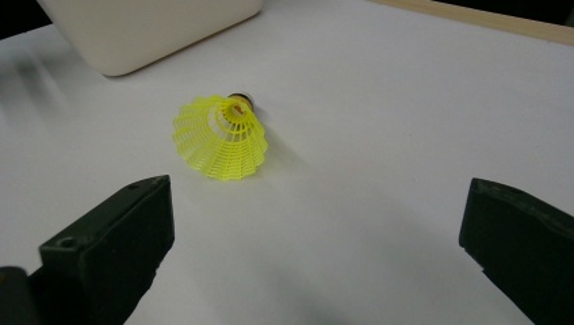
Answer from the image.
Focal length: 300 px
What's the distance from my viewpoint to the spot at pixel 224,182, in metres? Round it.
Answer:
0.22
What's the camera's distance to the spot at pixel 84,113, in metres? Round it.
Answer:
0.30
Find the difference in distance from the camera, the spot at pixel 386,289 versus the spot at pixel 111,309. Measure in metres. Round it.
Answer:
0.09
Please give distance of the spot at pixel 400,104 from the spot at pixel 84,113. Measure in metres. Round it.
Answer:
0.31
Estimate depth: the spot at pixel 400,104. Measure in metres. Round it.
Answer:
0.25
